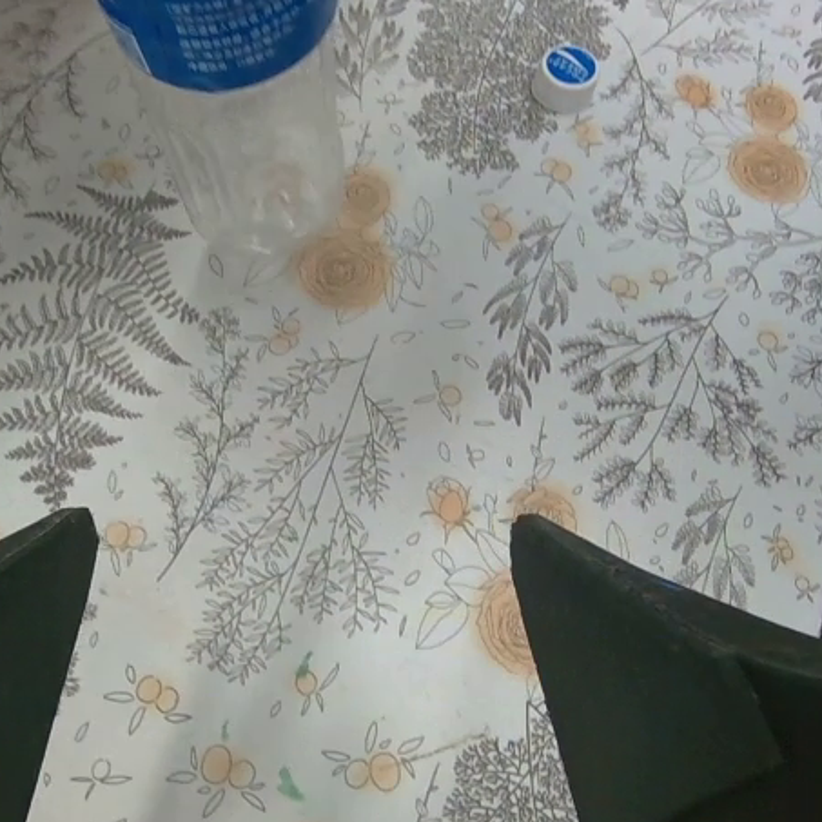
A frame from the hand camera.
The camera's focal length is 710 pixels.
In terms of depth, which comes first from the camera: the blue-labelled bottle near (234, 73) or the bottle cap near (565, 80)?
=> blue-labelled bottle
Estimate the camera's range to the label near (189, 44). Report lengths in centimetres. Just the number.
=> 18.3
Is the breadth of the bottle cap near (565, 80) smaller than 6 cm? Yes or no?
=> Yes.
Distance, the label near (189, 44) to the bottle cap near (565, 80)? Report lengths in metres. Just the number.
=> 0.244
